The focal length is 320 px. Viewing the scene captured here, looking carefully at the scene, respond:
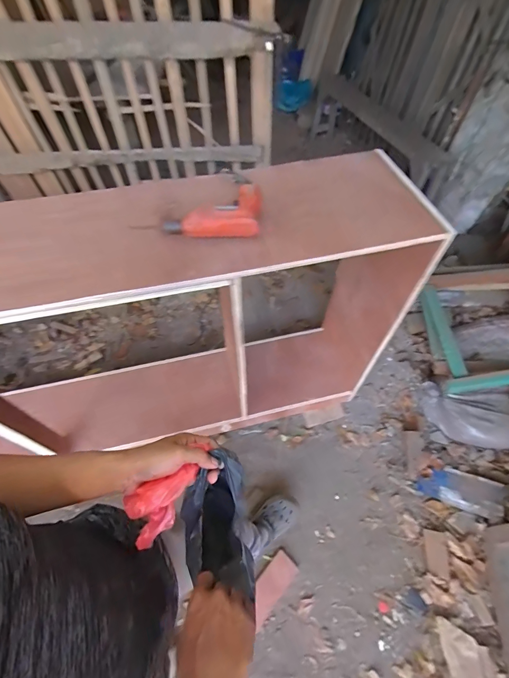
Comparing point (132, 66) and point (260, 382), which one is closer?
point (260, 382)

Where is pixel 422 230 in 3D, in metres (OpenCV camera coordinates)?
(0.412, -0.267, 0.790)

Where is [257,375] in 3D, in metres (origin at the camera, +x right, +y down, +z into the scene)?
(0.014, 0.176, 1.549)

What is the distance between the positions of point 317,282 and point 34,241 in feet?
5.10

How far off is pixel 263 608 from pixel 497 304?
1847 mm

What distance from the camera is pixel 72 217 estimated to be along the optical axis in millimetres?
816

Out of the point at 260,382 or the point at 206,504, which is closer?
the point at 206,504

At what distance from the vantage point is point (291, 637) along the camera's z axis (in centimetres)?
112.8

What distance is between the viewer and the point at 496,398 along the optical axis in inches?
55.73

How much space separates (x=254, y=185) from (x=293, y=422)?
113.3 cm

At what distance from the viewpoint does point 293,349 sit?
1.61 m

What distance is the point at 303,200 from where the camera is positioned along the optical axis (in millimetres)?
840

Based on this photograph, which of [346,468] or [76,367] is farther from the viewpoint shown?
[76,367]

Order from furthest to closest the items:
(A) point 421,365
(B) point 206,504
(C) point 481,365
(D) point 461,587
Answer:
1. (A) point 421,365
2. (C) point 481,365
3. (D) point 461,587
4. (B) point 206,504

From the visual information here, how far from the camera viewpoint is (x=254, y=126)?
73.71 inches

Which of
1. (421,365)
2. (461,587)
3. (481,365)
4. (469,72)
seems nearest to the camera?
(461,587)

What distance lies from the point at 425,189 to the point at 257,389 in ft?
6.19

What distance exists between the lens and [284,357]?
1588mm

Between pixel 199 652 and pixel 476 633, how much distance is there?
1.35m

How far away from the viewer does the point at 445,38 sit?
1.95 meters

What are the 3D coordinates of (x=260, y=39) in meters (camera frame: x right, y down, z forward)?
(0.026, -1.428, 1.532)

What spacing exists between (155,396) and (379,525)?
118.8cm

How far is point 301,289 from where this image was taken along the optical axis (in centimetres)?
202.7
